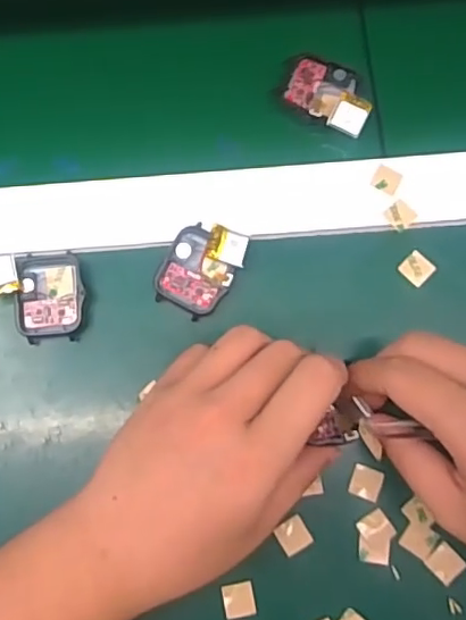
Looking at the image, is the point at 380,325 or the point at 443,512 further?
the point at 380,325

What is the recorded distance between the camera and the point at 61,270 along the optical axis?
0.350 m

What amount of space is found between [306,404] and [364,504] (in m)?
0.100

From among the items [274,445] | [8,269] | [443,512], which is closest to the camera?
[274,445]

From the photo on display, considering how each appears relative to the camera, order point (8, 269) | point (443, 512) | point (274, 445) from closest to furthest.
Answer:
point (274, 445)
point (443, 512)
point (8, 269)

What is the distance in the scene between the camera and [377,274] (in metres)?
0.361

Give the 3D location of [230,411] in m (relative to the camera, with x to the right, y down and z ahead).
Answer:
(-0.002, 0.043, 0.275)

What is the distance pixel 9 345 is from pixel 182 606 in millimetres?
163

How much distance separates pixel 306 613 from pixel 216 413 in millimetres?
132

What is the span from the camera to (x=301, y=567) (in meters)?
0.339

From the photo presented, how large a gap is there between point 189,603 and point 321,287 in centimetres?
17.8

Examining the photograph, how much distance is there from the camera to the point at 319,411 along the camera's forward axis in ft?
0.898

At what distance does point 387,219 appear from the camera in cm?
36.4

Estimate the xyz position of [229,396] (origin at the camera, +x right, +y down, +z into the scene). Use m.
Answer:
(-0.002, 0.037, 0.280)

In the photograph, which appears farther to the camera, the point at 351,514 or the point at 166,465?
the point at 351,514

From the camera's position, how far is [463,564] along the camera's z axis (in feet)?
1.116

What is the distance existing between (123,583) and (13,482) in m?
0.096

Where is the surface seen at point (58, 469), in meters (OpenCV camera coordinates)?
(-0.093, 0.085, 0.340)

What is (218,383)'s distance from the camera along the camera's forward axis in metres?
0.287

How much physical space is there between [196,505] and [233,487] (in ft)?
0.059

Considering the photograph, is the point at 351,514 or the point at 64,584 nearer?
the point at 64,584

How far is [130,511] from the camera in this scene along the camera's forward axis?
279 millimetres

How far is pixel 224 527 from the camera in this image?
27.3cm
